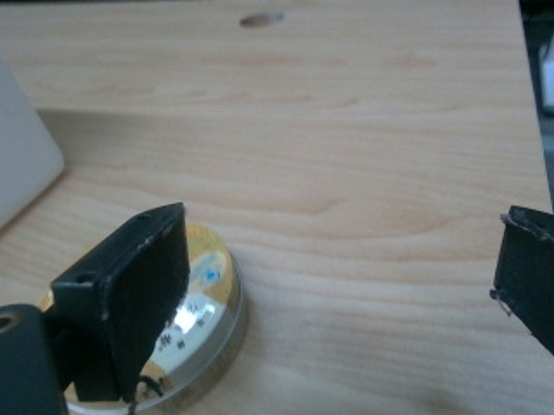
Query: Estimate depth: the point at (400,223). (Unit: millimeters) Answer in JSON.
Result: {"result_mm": 166}
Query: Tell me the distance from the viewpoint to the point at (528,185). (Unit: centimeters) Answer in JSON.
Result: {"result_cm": 17.0}
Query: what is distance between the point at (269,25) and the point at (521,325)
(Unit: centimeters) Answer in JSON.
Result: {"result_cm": 36.3}
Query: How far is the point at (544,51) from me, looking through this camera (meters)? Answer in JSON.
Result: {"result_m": 1.276}
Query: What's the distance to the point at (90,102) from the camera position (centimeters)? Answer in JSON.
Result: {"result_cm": 31.2}
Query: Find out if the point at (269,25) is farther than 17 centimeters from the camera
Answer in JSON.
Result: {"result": true}
